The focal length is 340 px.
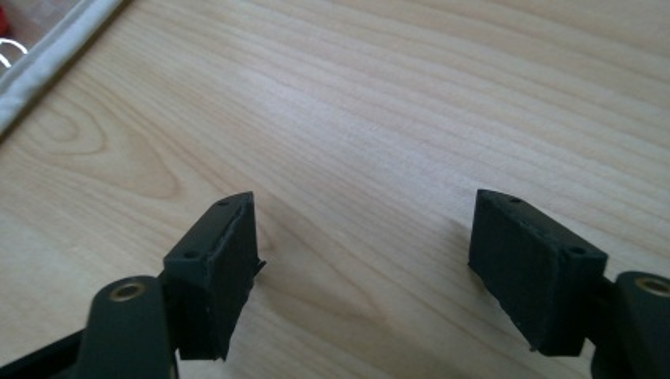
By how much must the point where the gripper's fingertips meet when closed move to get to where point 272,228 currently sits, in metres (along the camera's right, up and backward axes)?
(-0.029, -0.006, 0.000)

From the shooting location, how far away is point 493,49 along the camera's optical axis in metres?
0.130

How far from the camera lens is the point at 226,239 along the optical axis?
0.232ft

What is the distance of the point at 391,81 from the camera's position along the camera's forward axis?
129mm

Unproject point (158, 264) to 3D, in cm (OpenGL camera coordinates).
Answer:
(-5.7, -2.4, -11.1)

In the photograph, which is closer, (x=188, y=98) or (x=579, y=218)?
(x=579, y=218)

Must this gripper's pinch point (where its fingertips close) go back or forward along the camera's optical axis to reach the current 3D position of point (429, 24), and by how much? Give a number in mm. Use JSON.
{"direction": "forward", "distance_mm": 24}

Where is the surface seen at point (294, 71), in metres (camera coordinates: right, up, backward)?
(-0.015, 0.046, -0.133)

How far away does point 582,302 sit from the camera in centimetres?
6.3

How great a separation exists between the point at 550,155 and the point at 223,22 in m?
0.136

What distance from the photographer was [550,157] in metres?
0.114

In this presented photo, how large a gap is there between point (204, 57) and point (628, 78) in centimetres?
15.9

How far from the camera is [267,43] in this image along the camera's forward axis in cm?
13.9

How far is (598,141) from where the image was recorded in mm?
115

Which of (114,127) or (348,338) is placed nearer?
(348,338)

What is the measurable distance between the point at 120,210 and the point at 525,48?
0.522ft

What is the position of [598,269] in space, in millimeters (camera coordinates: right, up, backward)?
(47, -14, -60)

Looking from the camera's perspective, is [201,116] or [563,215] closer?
[563,215]

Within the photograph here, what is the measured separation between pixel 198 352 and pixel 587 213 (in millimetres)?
116

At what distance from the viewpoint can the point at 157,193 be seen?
0.119 metres

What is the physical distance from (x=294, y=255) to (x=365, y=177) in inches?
1.37

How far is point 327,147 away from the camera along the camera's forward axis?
0.398ft

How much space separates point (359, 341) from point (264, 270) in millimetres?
36

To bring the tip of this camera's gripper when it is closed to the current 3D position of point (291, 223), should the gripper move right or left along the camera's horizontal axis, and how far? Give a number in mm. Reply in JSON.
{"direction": "left", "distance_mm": 23}

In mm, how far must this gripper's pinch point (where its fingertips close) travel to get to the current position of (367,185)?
9
